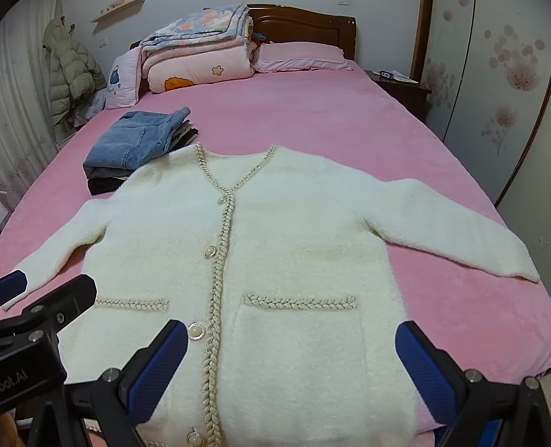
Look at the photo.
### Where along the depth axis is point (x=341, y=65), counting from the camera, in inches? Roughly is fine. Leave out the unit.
52

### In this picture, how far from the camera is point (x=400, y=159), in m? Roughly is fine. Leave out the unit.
0.57

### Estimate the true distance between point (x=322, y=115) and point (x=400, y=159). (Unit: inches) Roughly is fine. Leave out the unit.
13

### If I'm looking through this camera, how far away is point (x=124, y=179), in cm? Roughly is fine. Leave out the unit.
55

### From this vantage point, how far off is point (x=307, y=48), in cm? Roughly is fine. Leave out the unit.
139

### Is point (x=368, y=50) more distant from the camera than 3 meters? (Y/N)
N

